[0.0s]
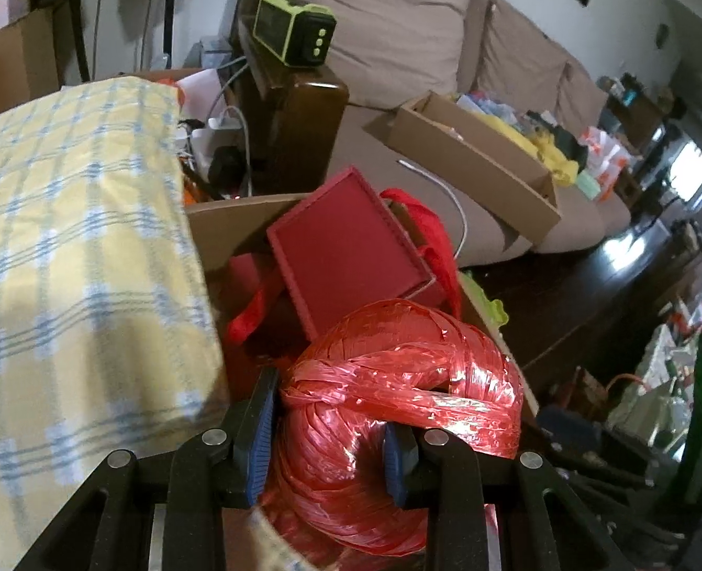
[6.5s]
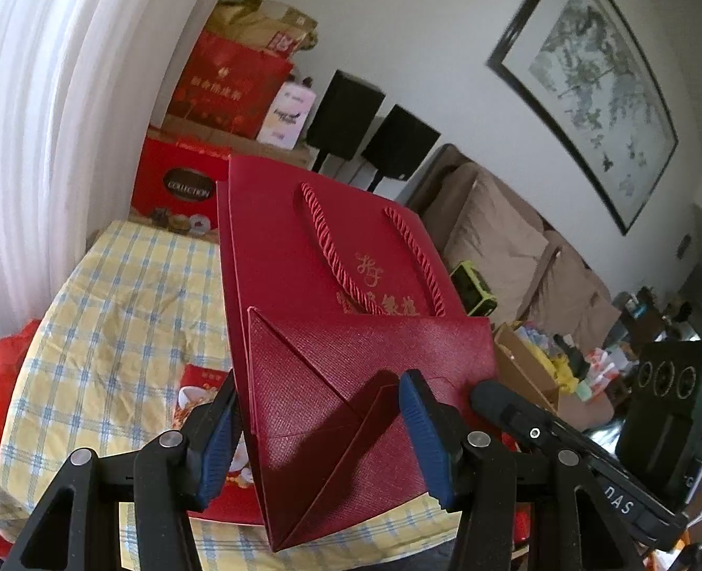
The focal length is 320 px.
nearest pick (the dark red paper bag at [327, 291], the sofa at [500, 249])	the dark red paper bag
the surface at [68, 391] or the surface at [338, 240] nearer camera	the surface at [338, 240]
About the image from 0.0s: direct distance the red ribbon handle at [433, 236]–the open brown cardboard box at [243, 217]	17.5 centimetres
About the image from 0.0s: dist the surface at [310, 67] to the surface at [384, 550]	45.4 centimetres
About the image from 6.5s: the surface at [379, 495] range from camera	9.6 centimetres
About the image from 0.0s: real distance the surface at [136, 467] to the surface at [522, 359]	112.2 centimetres
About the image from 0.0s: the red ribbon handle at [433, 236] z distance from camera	24.9 centimetres
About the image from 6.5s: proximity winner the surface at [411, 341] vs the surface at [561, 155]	the surface at [411, 341]
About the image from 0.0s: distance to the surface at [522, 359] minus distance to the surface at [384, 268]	74.0 centimetres
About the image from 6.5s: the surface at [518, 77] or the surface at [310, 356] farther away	the surface at [518, 77]
